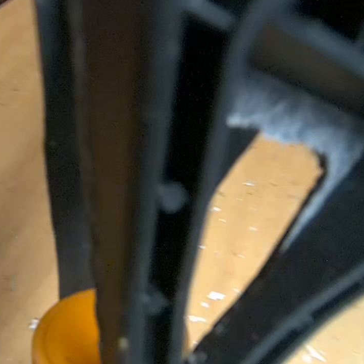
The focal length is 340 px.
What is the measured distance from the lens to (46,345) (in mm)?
63

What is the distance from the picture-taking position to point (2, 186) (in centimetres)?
31.8

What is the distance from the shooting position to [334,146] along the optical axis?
0.208 ft

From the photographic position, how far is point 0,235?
11.11 inches
